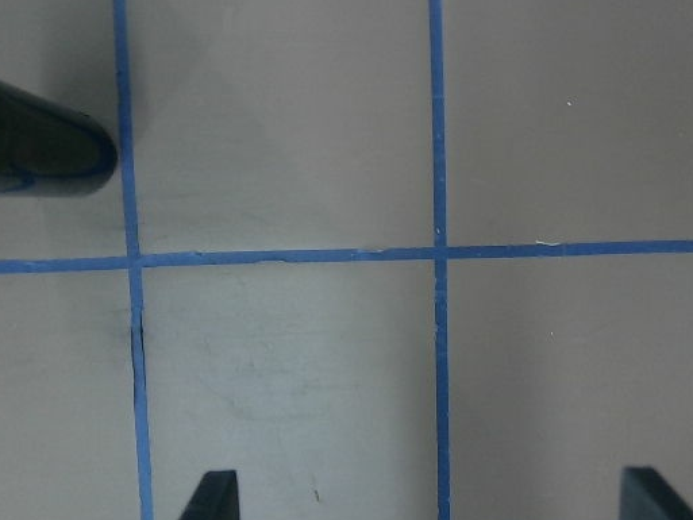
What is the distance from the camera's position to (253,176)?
0.494 metres

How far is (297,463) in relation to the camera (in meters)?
0.510

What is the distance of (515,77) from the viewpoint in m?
0.481

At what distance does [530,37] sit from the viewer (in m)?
0.479

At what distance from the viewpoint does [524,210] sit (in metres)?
0.489

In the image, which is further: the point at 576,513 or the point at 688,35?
the point at 576,513

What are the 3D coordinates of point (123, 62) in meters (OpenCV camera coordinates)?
(-0.171, -0.152, 0.490)

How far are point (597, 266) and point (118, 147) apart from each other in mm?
388

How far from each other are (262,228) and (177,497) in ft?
0.752

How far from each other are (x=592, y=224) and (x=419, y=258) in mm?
140

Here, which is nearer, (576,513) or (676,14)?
(676,14)

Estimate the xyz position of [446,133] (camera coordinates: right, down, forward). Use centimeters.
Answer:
(7.8, -9.9, 48.6)

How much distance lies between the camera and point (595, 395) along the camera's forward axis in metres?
0.499

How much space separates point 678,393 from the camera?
49.7cm

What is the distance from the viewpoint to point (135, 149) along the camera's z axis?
495 millimetres

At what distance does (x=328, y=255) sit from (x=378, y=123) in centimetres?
11.1

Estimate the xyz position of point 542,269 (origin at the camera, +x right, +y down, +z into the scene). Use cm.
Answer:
(15.6, 0.8, 49.2)

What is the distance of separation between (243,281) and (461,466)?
23.1cm

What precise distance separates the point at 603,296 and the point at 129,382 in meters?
0.385

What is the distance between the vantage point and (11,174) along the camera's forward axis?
36.7 cm
